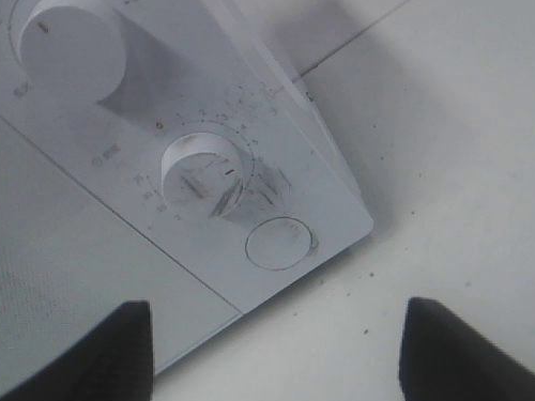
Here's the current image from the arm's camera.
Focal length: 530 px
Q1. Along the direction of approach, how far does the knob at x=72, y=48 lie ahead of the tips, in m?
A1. 0.096m from the fingertips.

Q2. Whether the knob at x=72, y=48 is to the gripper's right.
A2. nope

